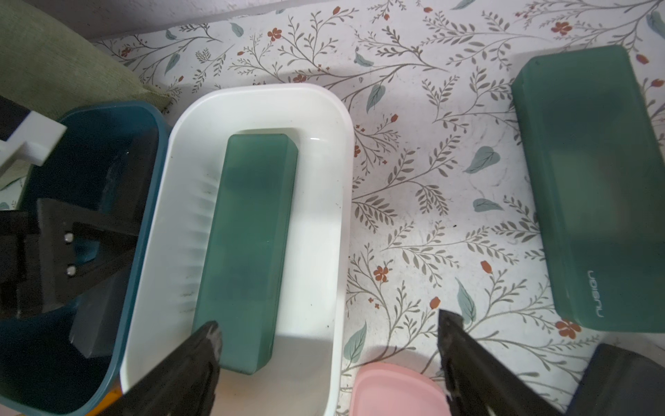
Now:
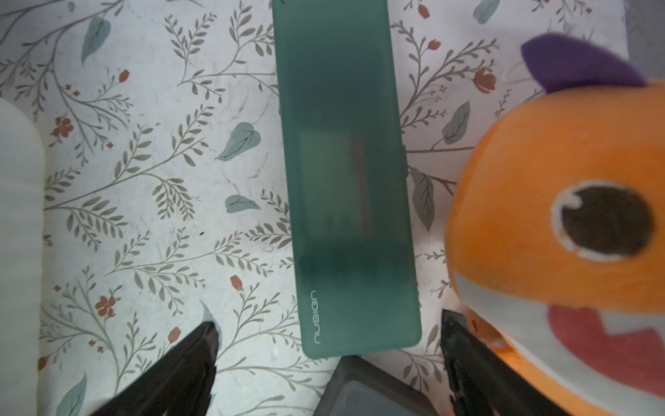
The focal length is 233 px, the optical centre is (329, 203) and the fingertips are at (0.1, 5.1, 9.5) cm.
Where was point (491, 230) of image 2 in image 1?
out of view
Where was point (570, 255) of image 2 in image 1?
out of view
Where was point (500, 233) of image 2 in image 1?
out of view
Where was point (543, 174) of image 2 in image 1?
out of view
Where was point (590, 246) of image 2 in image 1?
out of view
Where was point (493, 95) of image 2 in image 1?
out of view
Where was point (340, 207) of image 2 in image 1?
[595, 210]
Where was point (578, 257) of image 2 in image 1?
out of view
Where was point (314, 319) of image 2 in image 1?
[594, 295]
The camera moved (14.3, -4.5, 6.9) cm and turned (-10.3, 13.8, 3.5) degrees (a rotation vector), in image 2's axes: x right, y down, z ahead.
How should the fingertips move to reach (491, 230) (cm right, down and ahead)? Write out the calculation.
Match in image 1: out of view, so can't triangulate
Estimated depth ≈ 9.4 cm
Right of the camera = (x - centre x) * depth / focal length = (491 - 329) * 9.4 / 233 = 6.5 cm
Down from the camera = (y - centre y) * depth / focal length = (230 - 203) * 9.4 / 233 = 1.1 cm
Offset = (right, down, depth) - fingertips = (6.5, 1.1, 9.4) - (0.1, 5.1, 9.5) = (6.4, -4.0, -0.1) cm
Between the fingers? no
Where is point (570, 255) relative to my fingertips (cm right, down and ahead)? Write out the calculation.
Match in image 1: out of view, so can't triangulate
Estimated depth ≈ 7.8 cm
Right of the camera = (x - centre x) * depth / focal length = (570 - 329) * 7.8 / 233 = 8.1 cm
Down from the camera = (y - centre y) * depth / focal length = (255 - 203) * 7.8 / 233 = 1.7 cm
Offset = (right, down, depth) - fingertips = (8.1, 1.7, 7.8) - (0.1, 5.1, 9.5) = (8.0, -3.4, -1.7) cm
Between the fingers? no
